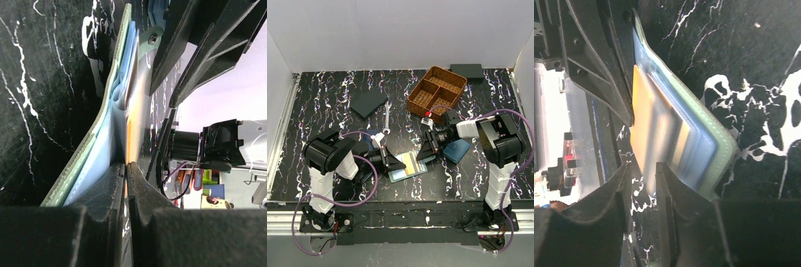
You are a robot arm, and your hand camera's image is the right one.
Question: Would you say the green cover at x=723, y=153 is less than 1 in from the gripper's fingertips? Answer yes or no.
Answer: no

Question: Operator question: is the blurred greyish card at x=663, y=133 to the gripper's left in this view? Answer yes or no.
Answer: no

